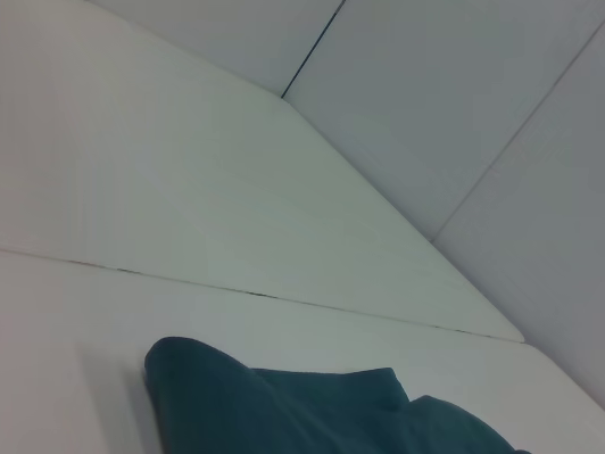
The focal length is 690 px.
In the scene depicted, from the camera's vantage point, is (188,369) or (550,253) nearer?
(188,369)

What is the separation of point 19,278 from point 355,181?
2.269ft

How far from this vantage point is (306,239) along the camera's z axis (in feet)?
2.132

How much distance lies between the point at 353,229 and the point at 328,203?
5.0 cm

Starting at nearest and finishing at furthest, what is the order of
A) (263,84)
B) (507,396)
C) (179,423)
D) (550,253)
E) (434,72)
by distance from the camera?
1. (179,423)
2. (507,396)
3. (550,253)
4. (434,72)
5. (263,84)

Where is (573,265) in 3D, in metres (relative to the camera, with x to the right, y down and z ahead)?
(0.317, 0.045, 0.833)

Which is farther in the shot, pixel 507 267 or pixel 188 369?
pixel 507 267

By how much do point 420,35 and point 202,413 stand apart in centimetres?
84.8

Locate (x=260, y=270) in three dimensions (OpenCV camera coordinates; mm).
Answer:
(-31, 33, 523)

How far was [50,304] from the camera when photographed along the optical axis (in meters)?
0.333

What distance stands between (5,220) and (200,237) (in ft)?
0.533

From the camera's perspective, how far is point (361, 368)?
0.487 metres

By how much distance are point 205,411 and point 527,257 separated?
25.94 inches

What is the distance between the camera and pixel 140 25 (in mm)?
954

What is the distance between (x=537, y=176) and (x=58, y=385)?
72.4 cm

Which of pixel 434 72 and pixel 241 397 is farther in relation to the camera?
pixel 434 72

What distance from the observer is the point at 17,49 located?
60.2cm

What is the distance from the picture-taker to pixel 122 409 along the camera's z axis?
30.2 centimetres

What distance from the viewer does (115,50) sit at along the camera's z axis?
0.793m

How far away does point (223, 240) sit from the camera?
527 mm

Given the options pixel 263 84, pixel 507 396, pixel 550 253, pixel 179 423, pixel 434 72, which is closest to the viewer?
pixel 179 423

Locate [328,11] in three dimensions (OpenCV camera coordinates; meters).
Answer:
(0.041, -0.349, 1.130)

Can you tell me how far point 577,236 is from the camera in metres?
0.838
